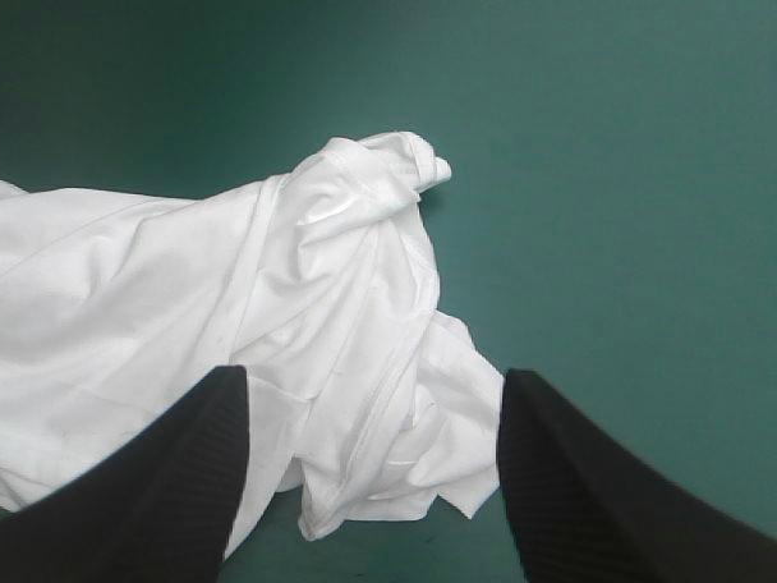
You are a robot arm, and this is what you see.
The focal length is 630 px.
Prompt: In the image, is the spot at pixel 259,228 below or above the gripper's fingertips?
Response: The spot at pixel 259,228 appears above the gripper's fingertips in the image.

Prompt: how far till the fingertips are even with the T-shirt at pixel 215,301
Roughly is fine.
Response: 9 inches or so.

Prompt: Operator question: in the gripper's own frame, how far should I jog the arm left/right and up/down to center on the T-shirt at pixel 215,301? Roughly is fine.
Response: It's 4 inches to the left and 4 inches down.

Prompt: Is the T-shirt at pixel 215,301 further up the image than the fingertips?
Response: Yes.

